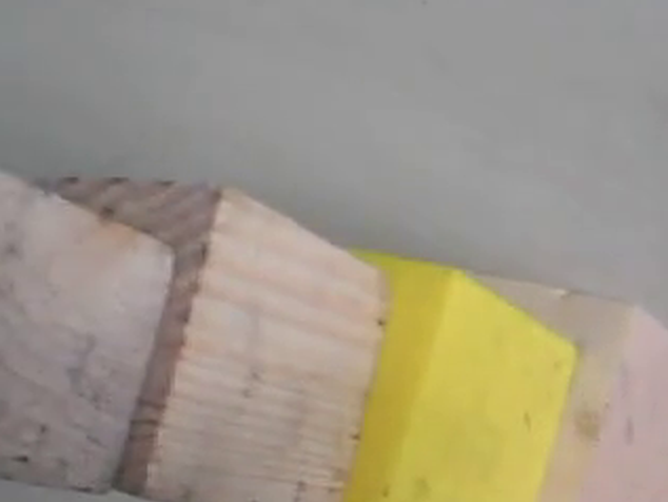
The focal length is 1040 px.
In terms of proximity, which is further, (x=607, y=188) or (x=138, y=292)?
(x=607, y=188)

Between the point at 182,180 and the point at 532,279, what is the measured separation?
171 millimetres

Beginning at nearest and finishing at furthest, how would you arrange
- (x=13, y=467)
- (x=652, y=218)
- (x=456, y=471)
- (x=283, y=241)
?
1. (x=13, y=467)
2. (x=283, y=241)
3. (x=456, y=471)
4. (x=652, y=218)

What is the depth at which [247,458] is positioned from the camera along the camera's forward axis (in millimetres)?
162

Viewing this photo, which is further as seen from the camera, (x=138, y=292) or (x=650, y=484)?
(x=650, y=484)

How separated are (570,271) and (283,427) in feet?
0.596

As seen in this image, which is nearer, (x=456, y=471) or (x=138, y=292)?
(x=138, y=292)

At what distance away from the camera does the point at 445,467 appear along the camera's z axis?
0.640 ft

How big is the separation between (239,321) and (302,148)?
0.837 ft

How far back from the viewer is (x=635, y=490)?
24.9 cm

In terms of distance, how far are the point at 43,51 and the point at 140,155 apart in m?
0.102

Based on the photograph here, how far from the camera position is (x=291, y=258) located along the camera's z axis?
16.5 cm

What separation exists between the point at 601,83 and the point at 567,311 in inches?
5.06

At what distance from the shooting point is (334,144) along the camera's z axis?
399mm

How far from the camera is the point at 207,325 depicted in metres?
0.153

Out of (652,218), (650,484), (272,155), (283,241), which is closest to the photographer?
(283,241)

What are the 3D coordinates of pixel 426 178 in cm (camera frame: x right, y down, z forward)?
(3.3, -2.6, 37.0)

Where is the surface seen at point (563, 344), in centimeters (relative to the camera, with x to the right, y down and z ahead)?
(5.0, 2.1, 22.7)

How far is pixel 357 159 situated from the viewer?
0.391 metres

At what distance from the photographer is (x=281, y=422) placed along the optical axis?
0.167 meters

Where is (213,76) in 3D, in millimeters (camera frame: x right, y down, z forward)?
(-51, -74, 448)

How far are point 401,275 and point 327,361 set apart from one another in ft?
0.086

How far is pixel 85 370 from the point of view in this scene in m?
0.142
